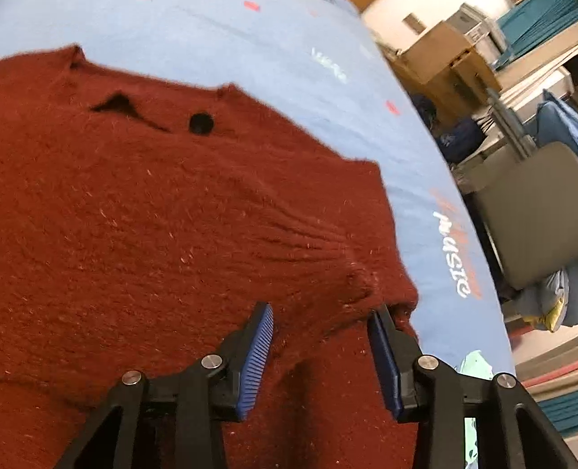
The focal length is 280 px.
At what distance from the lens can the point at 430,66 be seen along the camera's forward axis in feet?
4.159

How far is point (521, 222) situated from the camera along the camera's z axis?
0.689 metres

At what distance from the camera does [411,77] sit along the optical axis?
128.4 cm

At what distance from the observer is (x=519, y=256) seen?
26.93 inches

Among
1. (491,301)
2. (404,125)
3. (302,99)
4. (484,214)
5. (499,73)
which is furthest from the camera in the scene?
(499,73)

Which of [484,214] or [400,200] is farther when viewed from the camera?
[484,214]

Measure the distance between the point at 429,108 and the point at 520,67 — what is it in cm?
77.4

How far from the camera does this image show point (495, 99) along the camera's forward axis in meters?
1.037

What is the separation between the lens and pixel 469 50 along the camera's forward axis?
1.026 m

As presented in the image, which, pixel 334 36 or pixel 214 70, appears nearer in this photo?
pixel 214 70

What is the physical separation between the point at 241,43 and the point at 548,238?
97.6cm

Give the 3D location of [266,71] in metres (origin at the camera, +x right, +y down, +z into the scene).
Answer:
(-0.040, -0.245, 0.368)

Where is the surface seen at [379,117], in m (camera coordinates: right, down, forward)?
(0.182, -0.245, 0.518)

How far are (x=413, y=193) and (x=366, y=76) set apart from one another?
387 millimetres

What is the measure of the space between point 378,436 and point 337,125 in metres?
0.403

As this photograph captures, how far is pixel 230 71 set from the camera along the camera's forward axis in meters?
0.325

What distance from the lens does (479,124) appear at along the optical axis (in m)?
1.325

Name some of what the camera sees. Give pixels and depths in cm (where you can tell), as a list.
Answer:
- black button (202, 123)
- dark red knitted sweater (136, 213)
- blue printed bed sheet (226, 24): 38.4 cm
